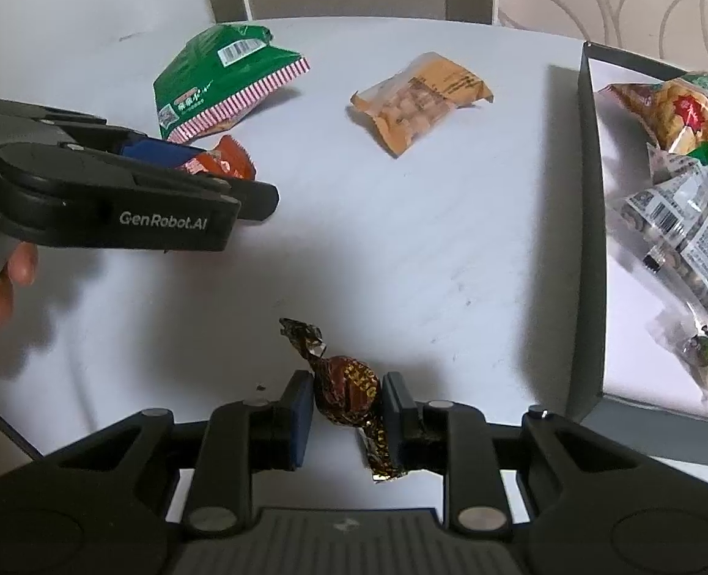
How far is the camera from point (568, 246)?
0.218m

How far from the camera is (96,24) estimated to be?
1.762 feet

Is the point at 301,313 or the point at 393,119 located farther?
the point at 393,119

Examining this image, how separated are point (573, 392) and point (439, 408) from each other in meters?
0.097

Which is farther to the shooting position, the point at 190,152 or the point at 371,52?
the point at 371,52

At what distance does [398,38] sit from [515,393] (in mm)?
348

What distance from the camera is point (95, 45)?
1.811ft

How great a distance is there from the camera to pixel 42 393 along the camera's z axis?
189 millimetres

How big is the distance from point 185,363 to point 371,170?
0.152 metres

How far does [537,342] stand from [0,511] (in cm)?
19.4

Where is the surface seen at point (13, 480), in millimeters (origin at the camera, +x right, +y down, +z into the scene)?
(-54, 31, 53)

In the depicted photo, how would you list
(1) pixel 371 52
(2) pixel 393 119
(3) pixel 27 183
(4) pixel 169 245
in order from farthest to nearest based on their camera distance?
(1) pixel 371 52, (2) pixel 393 119, (4) pixel 169 245, (3) pixel 27 183

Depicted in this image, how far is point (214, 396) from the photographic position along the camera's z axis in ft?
0.609

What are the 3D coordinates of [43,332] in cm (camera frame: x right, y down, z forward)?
(-17.4, 2.6, 21.2)

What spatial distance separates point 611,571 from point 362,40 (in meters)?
0.437

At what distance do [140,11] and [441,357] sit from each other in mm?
760

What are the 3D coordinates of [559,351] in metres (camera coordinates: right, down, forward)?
(0.089, 0.028, 0.184)

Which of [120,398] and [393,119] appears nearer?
[120,398]

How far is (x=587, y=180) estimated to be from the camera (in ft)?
0.753

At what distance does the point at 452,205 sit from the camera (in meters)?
0.242

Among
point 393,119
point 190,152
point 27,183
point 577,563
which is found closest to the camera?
point 577,563

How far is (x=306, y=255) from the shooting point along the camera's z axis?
229 mm

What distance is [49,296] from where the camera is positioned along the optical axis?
0.227 meters
